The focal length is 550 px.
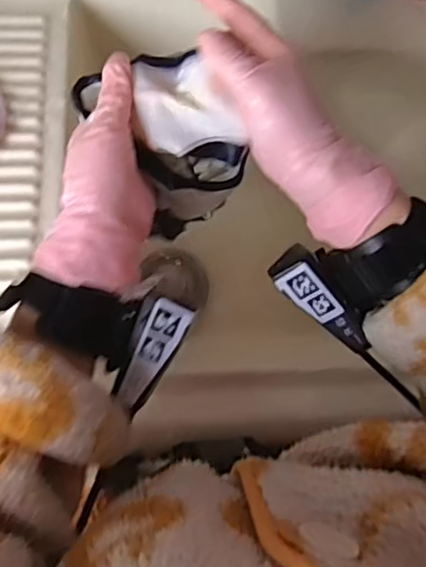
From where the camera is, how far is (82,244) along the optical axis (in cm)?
31.1

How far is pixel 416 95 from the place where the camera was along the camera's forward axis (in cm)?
60.9

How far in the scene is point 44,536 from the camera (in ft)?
0.945

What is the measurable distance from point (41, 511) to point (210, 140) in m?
0.222

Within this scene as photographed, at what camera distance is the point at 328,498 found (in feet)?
0.902

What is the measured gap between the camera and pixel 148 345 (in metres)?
0.331

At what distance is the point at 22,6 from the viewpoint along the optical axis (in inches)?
19.88

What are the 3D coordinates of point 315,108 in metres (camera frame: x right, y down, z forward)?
(0.059, -0.102, 0.316)

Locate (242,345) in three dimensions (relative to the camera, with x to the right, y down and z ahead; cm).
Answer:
(2.5, 5.5, 57.7)

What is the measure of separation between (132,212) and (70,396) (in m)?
0.109

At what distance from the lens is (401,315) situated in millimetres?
326

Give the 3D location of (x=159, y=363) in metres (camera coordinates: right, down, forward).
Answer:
(-0.033, 0.043, 0.334)

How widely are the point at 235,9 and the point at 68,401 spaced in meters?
0.250

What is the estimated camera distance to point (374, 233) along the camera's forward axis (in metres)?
0.329

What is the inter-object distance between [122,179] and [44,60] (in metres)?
0.264

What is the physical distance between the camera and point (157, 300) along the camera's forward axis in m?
0.332

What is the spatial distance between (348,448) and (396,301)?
3.18 inches
